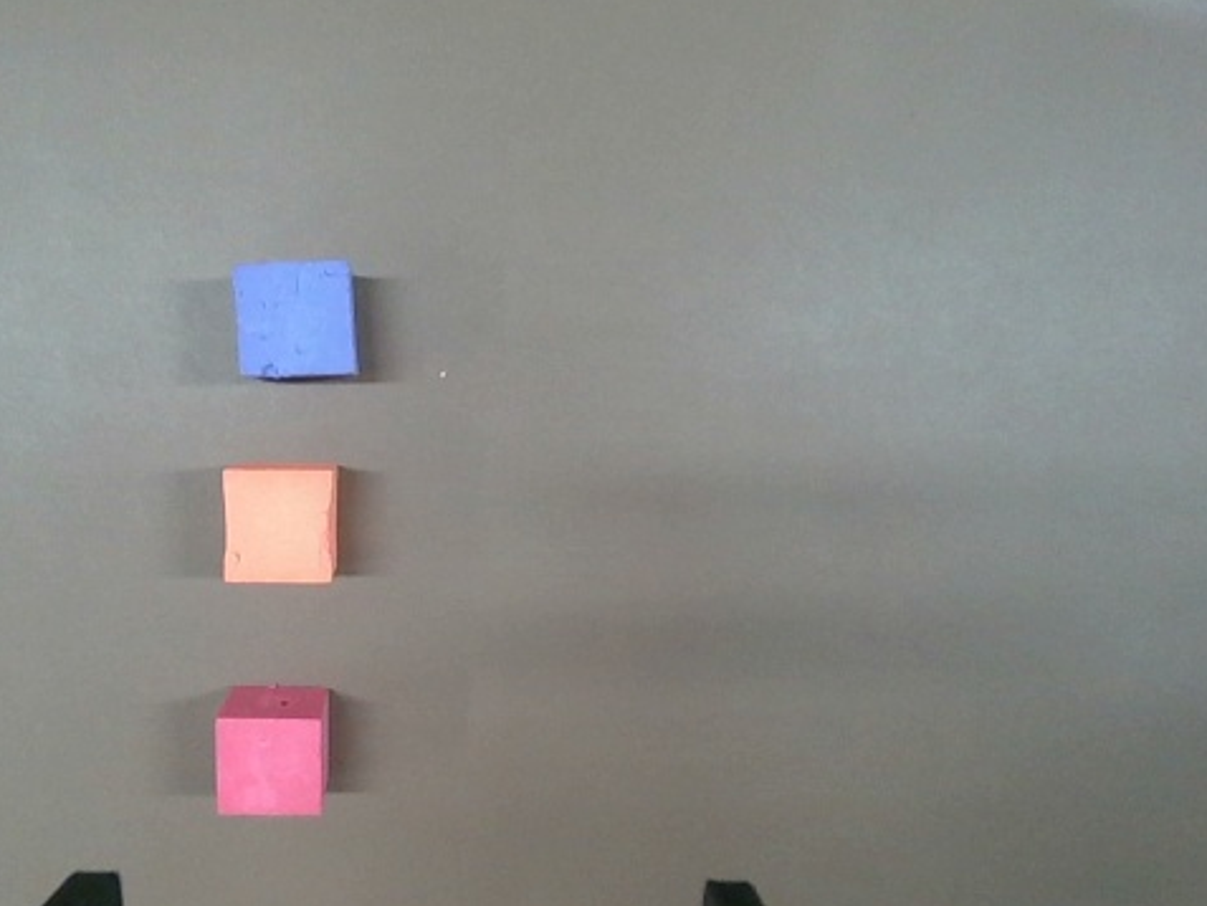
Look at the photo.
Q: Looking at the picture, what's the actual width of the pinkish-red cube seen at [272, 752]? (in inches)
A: Just about 2.6 inches.
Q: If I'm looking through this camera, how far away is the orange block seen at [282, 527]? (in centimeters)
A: Depth: 53.7 centimeters.
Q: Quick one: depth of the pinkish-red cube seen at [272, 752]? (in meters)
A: The depth is 0.563 meters.
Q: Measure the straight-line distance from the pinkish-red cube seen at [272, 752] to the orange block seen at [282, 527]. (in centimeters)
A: 13.1 centimeters
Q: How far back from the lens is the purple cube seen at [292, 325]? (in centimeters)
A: The purple cube seen at [292, 325] sits about 52.4 centimeters away.
